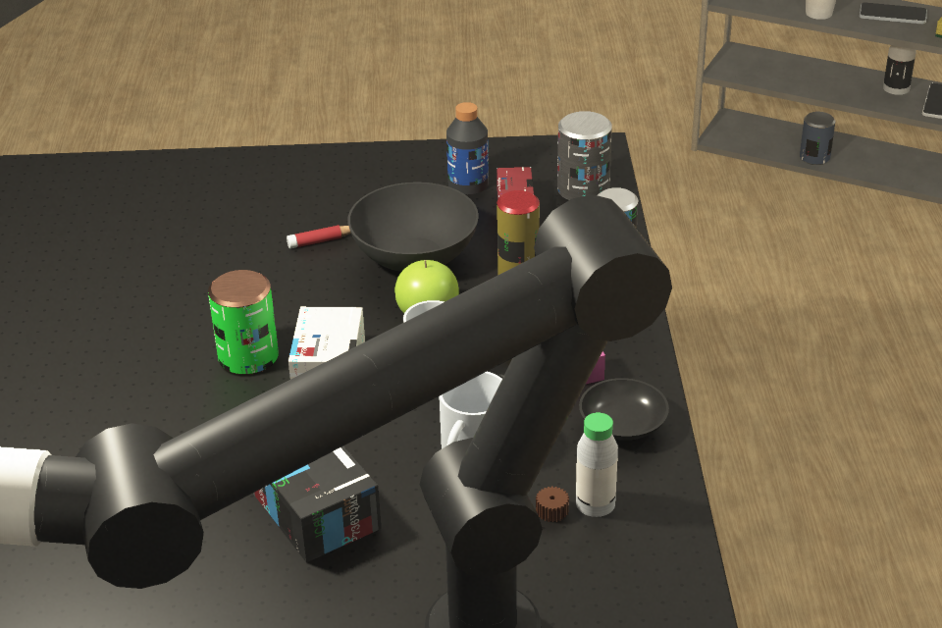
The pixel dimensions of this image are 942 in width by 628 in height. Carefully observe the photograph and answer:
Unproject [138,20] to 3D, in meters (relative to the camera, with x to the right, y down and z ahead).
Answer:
(-0.961, -0.851, 4.508)

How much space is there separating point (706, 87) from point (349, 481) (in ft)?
8.842

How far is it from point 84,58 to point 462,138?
2.457m

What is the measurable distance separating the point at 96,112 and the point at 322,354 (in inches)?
96.55

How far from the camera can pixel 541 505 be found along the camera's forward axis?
5.500 feet

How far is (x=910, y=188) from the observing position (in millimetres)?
3670

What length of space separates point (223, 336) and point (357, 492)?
331mm

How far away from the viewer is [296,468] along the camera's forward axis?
122.5 cm

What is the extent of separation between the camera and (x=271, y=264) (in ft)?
6.825

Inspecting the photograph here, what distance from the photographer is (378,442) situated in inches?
70.49

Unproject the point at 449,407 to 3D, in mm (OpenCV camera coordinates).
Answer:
(-23, 103, 1716)

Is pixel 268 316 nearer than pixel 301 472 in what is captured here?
No

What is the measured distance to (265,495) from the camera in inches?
66.32

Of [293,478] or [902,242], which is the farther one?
[902,242]

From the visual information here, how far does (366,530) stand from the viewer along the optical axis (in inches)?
65.56

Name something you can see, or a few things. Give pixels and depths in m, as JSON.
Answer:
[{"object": "bowl", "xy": [413, 224], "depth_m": 2.127}, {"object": "can", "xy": [243, 322], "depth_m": 1.841}]

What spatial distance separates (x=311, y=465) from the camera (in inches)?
65.55

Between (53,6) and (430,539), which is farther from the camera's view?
(53,6)
